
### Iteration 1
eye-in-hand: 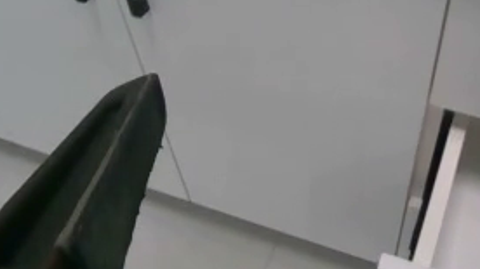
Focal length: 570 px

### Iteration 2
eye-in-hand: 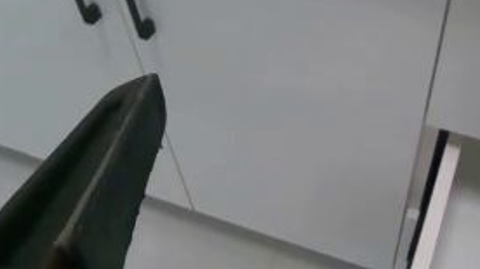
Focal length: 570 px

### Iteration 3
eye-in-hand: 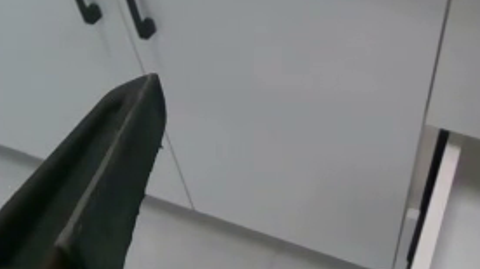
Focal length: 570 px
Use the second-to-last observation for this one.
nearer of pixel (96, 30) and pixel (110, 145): Pixel (110, 145).
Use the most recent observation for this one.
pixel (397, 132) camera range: 68.4 cm.
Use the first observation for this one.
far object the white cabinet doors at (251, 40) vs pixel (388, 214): Pixel (388, 214).
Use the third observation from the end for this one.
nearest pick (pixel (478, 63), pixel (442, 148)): Pixel (478, 63).
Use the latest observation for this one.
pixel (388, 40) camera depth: 57.4 cm.
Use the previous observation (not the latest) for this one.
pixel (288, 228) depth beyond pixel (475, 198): 22.5 cm.
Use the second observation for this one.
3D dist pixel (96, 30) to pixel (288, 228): 45.5 cm.
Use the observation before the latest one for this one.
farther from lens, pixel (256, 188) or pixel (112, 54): Pixel (256, 188).
